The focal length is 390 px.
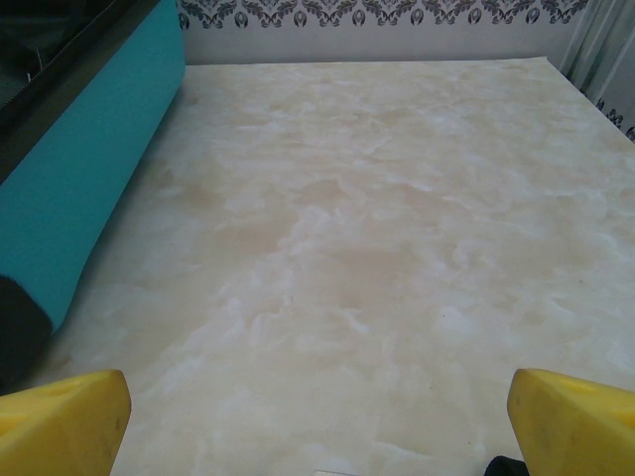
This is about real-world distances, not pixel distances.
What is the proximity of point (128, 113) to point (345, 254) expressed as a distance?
0.521 ft

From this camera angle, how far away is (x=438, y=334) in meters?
0.194

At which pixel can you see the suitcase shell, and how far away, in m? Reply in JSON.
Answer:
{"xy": [79, 178], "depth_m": 0.191}

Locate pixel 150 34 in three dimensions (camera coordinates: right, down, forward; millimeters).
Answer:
(-113, -141, 262)

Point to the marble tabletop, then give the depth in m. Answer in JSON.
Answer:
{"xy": [377, 218], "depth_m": 0.251}

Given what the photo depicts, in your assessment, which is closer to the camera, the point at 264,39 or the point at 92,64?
the point at 92,64

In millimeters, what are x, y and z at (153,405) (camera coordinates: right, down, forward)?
(-73, 72, 171)

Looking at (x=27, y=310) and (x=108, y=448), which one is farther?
(x=27, y=310)

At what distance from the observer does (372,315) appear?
0.661 feet

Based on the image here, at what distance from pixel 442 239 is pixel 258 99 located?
0.729 ft

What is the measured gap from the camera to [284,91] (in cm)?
37.2

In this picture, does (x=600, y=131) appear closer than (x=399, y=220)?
No

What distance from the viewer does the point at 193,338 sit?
7.62 inches

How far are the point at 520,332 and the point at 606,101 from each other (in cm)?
34.6

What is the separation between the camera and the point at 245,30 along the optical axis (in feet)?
1.309

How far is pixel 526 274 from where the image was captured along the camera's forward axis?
21.9 centimetres

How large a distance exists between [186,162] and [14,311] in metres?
0.168

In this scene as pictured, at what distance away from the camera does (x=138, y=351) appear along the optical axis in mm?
189

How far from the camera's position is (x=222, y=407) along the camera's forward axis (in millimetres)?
170
